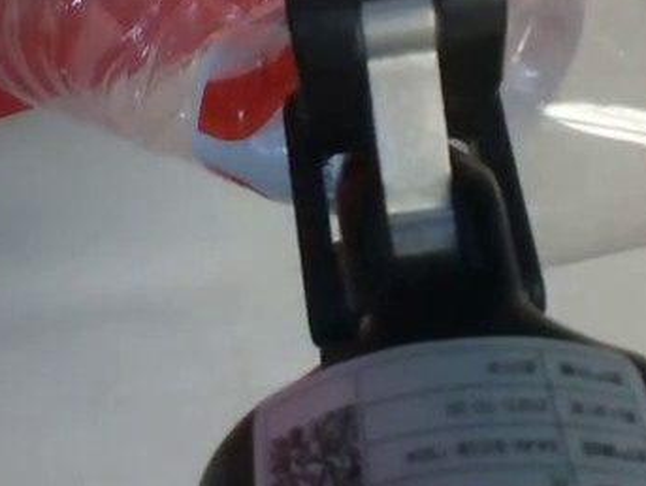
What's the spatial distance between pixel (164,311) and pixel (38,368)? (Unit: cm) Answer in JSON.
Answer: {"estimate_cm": 6.1}
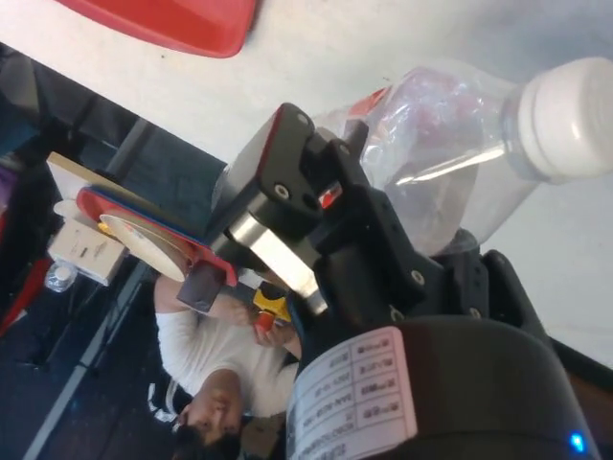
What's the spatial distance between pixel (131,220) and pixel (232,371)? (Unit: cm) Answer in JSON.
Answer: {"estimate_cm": 77.5}
